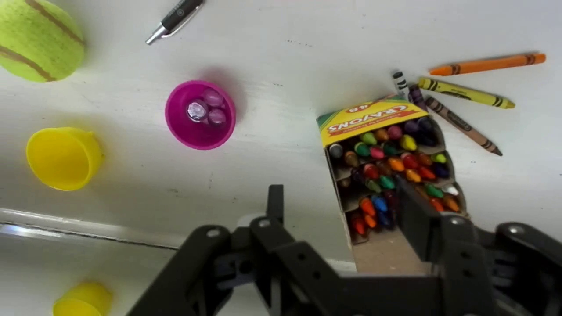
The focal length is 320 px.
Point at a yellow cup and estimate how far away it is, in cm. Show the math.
Position in the image: (63, 158)
Edge pixels: (63, 127), (67, 191)
Size in the image = √((67 - 63)² + (191 - 127)²) = 64 px
Physical size ≈ 6.2 cm
Distance = focal length × physical size / size in the image = 320 × 6.2 / 64 = 31.0 cm
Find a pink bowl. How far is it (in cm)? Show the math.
Position in the image: (175, 120)
Edge pixels: (165, 103), (234, 126)
Size in the image = √((234 - 165)² + (126 - 103)²) = 73 px
Physical size ≈ 6.0 cm
Distance = focal length × physical size / size in the image = 320 × 6.0 / 73 = 26.3 cm
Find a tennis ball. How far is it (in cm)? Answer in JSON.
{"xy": [39, 42], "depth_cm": 23.2}
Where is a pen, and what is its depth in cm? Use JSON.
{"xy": [177, 19], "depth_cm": 26.6}
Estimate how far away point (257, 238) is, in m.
0.114
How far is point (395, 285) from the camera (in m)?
0.093
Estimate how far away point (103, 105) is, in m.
0.306
